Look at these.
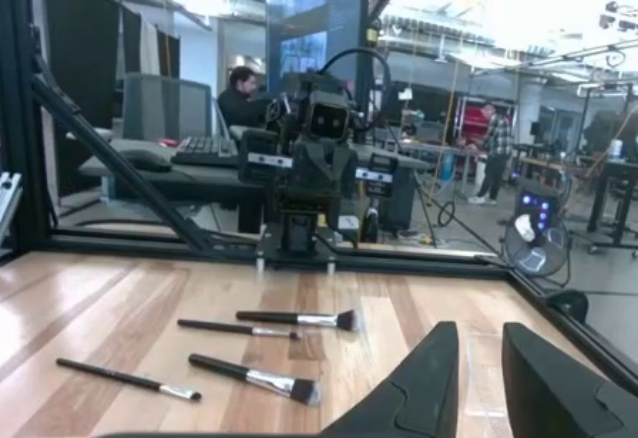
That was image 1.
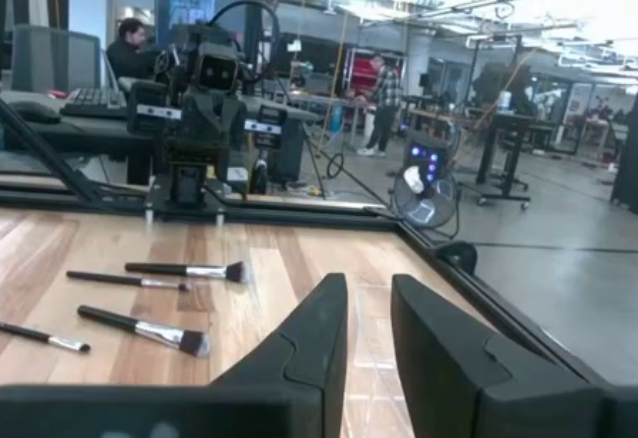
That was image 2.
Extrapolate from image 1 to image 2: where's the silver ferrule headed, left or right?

left

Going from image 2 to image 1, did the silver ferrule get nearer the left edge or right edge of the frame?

right edge

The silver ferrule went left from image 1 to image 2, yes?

yes

